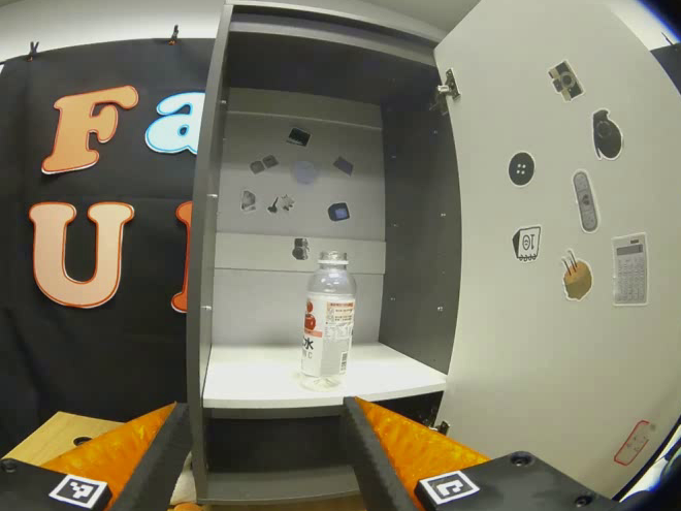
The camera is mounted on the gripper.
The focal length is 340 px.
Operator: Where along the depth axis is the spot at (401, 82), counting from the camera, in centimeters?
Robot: ~57.7 centimeters
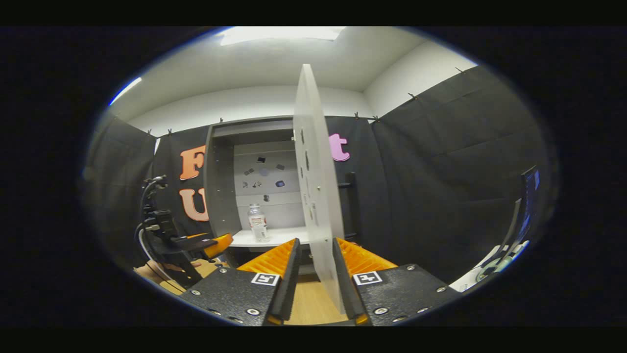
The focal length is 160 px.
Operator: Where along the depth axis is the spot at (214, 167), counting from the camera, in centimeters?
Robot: ~56.7 centimeters
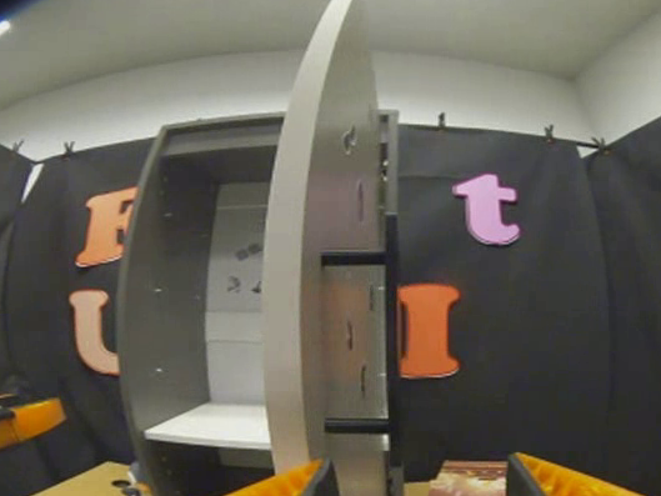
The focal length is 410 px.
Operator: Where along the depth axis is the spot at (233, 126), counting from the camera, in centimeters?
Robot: ~69.3 centimeters
